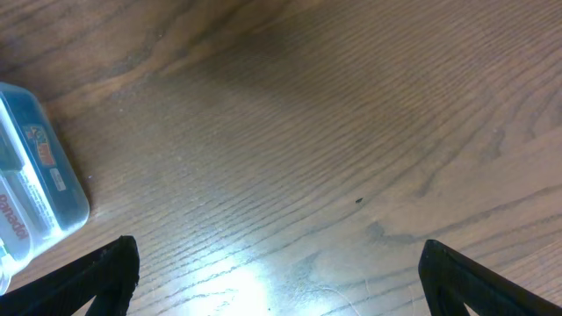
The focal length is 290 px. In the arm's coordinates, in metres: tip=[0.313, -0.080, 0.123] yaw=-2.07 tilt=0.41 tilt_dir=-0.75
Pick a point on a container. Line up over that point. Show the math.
Container: at (44, 202)
Where the gripper would land: (261, 195)
Offset right in the image ≈ -0.142 m
Offset up in the image ≈ 0.001 m
Image right, in the arm's axes = (cos(yaw), sin(yaw)) = (cos(-2.07), sin(-2.07)) = (-0.479, -0.878)
Image up, in the arm's axes = (-sin(yaw), cos(yaw)) = (0.878, -0.479)
Move = offset right · image right + offset up · image up = -0.142 · (-0.479, -0.878) + 0.001 · (0.878, -0.479) = (0.069, 0.124) m
Target = tip + move = (0.313, -0.080) + (0.069, 0.124) = (0.382, 0.044) m
Distance to move = √(0.069² + 0.124²) = 0.142 m
Lined up before the move (within 0.02 m)? 0.142 ≥ 0.02, so no
